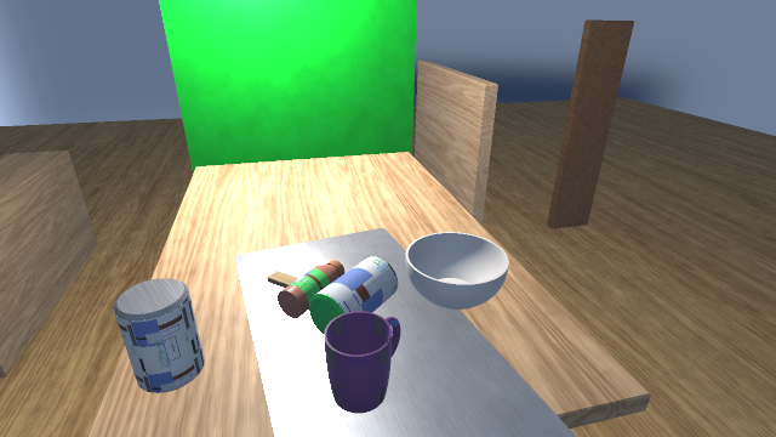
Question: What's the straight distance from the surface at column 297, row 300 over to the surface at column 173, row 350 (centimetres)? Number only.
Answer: 16

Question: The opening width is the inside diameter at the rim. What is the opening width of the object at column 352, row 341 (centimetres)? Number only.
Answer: 7

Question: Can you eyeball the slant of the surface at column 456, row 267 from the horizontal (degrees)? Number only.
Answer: 46

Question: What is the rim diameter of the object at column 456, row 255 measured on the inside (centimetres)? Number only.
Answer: 14

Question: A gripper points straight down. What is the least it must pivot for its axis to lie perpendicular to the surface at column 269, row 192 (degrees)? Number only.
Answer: 0

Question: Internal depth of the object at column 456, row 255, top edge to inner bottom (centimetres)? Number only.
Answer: 6

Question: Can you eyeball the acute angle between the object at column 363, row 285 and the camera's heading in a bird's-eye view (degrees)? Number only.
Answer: 34

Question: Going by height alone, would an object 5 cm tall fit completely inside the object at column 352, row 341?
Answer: yes

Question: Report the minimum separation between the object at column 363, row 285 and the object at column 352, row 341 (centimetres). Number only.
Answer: 4

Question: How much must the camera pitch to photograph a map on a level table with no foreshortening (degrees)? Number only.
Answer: 64

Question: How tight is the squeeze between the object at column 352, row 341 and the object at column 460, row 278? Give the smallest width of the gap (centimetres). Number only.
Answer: 9

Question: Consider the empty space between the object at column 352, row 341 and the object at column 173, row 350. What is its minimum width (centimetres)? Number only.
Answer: 16

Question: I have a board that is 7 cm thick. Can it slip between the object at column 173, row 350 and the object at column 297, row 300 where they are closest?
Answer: yes

